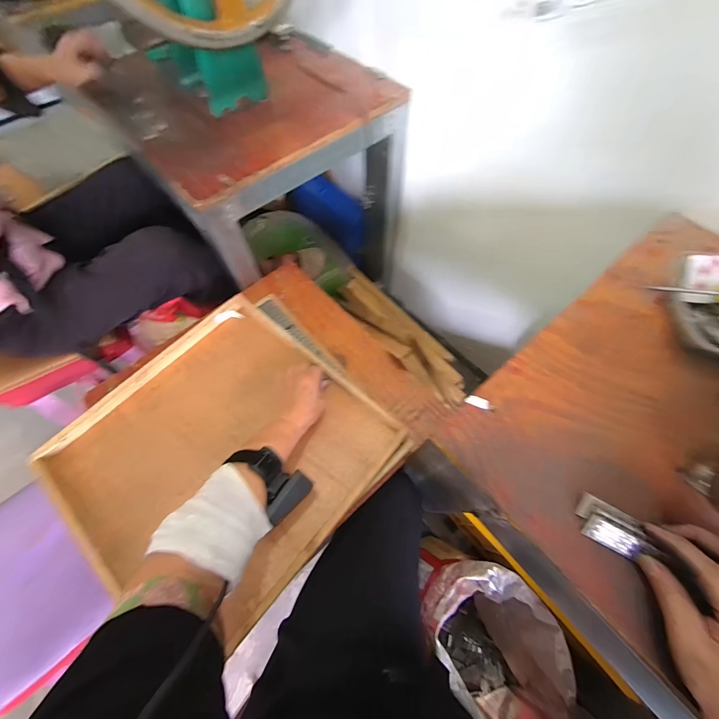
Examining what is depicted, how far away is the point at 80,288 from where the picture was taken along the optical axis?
0.598 metres

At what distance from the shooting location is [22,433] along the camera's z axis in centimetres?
119.7

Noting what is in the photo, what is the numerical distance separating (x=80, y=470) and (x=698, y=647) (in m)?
0.704

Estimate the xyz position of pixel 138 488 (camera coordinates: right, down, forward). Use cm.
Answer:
(-32.8, 19.1, 45.9)

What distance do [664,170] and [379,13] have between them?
1.972 feet

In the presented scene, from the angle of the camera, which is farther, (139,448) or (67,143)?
(67,143)

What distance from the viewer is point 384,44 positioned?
2.128 ft

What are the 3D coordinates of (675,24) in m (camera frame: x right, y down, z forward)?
(0.449, -0.476, 0.440)

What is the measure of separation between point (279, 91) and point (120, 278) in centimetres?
49.8

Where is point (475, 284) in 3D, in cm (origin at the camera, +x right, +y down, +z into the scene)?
(31.0, -19.9, 82.4)

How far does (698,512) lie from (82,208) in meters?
1.162

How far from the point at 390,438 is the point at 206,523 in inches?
9.96

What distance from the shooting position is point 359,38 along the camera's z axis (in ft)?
2.220

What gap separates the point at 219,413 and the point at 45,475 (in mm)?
250

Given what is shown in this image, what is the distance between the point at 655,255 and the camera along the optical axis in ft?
1.373

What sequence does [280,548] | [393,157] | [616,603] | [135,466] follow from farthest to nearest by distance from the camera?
[393,157]
[135,466]
[280,548]
[616,603]

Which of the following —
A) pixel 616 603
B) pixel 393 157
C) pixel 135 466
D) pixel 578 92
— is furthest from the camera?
pixel 393 157

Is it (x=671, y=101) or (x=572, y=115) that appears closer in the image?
(x=671, y=101)

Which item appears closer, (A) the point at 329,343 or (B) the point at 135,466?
(B) the point at 135,466

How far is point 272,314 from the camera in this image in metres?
0.588

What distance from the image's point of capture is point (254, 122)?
1.976ft

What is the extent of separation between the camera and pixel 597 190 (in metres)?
0.586

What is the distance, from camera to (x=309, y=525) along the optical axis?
0.433m
